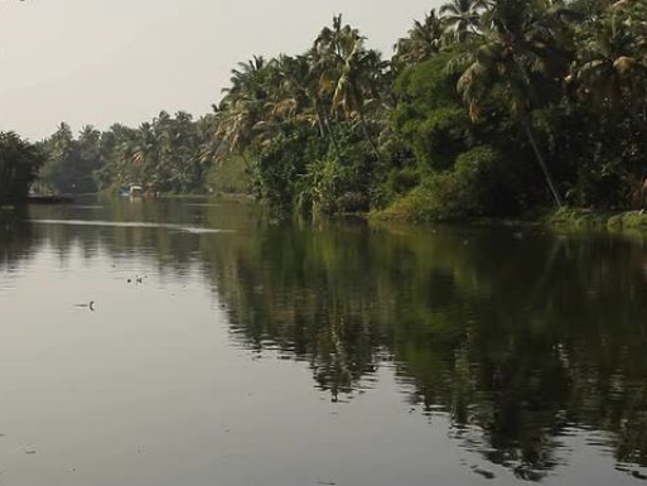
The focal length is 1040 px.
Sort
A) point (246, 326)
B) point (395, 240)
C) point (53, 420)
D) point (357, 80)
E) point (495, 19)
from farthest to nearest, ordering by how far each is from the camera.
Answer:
1. point (357, 80)
2. point (495, 19)
3. point (395, 240)
4. point (246, 326)
5. point (53, 420)

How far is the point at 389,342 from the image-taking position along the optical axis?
2054cm

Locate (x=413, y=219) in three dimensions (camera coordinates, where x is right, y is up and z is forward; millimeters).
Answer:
(5584, 1495, 64794)

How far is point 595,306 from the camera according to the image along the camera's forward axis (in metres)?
25.9

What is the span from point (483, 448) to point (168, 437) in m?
4.11

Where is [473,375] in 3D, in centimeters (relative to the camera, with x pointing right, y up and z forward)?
(250, -220, 1731)

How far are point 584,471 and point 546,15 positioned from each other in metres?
49.0

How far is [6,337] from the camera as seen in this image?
21.6 metres

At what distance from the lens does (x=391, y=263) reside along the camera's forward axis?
122 feet

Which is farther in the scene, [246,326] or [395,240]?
[395,240]

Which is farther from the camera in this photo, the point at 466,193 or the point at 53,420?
the point at 466,193

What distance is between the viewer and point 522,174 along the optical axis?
210 feet

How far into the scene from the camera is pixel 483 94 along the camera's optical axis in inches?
2323

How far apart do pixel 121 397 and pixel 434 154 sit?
1958 inches

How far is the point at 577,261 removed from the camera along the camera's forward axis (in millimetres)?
37344

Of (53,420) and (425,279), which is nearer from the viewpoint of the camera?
(53,420)

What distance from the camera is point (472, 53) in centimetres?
5846

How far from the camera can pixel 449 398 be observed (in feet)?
51.4

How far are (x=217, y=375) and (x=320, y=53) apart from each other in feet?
197

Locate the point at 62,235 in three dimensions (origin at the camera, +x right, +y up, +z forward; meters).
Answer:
(-14.17, 0.41, 55.87)

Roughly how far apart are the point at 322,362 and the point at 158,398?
11.9 ft

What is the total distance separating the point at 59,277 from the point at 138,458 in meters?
22.4

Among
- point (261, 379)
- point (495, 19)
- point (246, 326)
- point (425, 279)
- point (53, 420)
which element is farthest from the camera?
point (495, 19)
